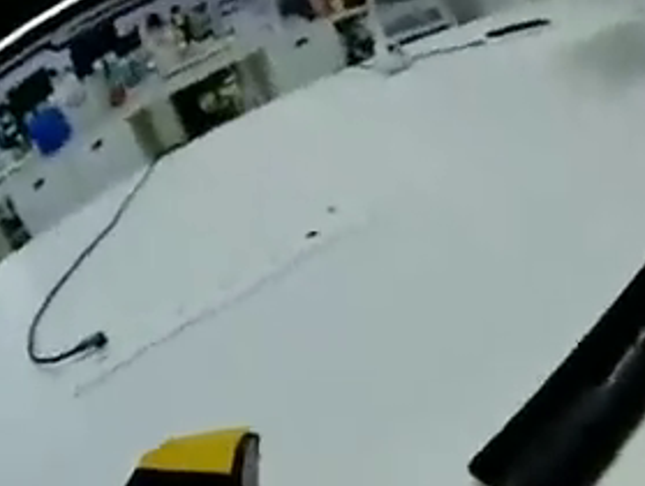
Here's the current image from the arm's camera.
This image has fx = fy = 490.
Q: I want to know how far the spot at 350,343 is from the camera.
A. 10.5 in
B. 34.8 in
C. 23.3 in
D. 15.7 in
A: A
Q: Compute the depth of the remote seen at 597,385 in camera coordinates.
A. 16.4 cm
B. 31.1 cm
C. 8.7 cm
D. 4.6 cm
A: A
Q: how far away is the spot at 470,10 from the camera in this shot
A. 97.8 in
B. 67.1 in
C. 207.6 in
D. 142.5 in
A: A
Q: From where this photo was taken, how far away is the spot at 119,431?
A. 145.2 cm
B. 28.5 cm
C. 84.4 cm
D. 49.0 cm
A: B
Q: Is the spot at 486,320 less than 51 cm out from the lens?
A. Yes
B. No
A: A
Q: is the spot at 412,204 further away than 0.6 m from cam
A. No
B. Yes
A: A
